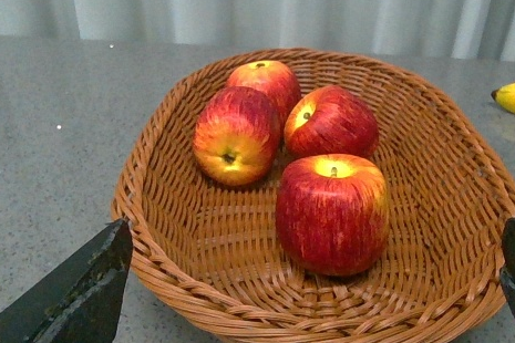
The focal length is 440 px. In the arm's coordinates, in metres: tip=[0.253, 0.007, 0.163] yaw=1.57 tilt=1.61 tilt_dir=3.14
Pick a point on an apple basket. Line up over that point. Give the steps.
Apple basket: at (209, 257)
Where the gripper would land: below the image
Error right in the image: about -0.041 m
Error up in the image: about 0.127 m
Image right, in the arm's axes = (cos(yaw), sin(yaw)) = (cos(1.57), sin(1.57)) = (0.001, 1.000)
Image up, in the arm's axes = (-sin(yaw), cos(yaw)) = (-1.000, 0.001)
Move = error right * image right + error up * image up = -0.041 * (0.001, 1.000) + 0.127 * (-1.000, 0.001) = (-0.127, -0.041) m
Goal = tip + move = (0.253, 0.007) + (-0.127, -0.041) = (0.126, -0.034) m
Length of the move = sqrt((-0.127)^2 + (-0.041)^2) = 0.133 m
Lined up before moving (within 0.02 m)? 0.133 >= 0.02, so no
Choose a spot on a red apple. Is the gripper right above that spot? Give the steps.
Red apple: at (239, 127)
Where the gripper would land: below the image
Error right in the image: about -0.026 m
Error up in the image: about 0.195 m
Image right, in the arm's axes = (cos(yaw), sin(yaw)) = (cos(1.57), sin(1.57)) = (0.001, 1.000)
Image up, in the arm's axes = (-sin(yaw), cos(yaw)) = (-1.000, 0.001)
Move = error right * image right + error up * image up = -0.026 * (0.001, 1.000) + 0.195 * (-1.000, 0.001) = (-0.195, -0.026) m
Goal = tip + move = (0.253, 0.007) + (-0.195, -0.026) = (0.058, -0.019) m
Length of the move = sqrt((-0.195)^2 + (-0.026)^2) = 0.197 m
Lined up (within 0.02 m)? 0.197 >= 0.02, so no
